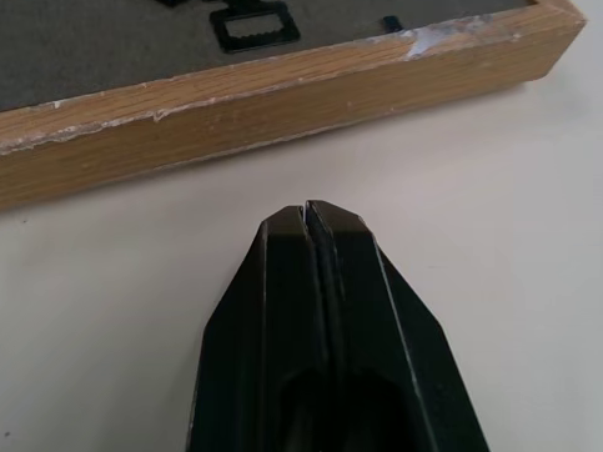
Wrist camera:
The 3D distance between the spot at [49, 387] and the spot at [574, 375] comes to 11.0 centimeters.
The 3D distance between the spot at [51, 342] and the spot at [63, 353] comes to 0.4 centimeters.
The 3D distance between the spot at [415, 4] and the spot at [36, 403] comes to 12.9 centimeters.
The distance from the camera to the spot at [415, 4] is 13.0 centimeters.
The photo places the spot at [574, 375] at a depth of 11.2 centimeters.
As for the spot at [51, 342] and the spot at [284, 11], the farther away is the spot at [284, 11].
